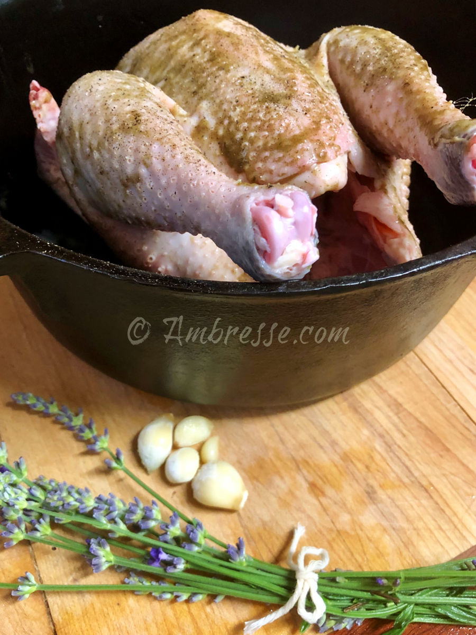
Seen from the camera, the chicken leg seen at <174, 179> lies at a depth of 373 mm.
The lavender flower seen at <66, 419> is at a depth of 443 mm.
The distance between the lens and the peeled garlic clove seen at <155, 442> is 439 mm.
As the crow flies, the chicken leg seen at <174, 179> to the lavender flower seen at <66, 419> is 145 mm.
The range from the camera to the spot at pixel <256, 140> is 403 mm.
